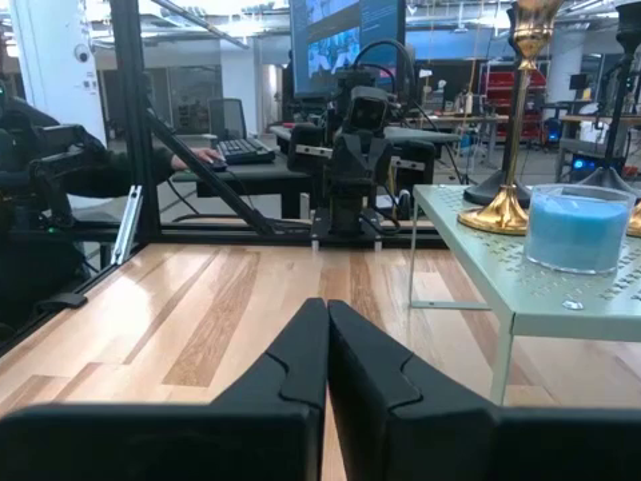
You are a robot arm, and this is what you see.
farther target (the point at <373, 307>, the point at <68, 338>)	The point at <373, 307>.
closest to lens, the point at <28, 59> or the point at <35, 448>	The point at <35, 448>.
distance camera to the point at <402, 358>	0.07m.
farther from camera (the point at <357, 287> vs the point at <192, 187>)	The point at <192, 187>.
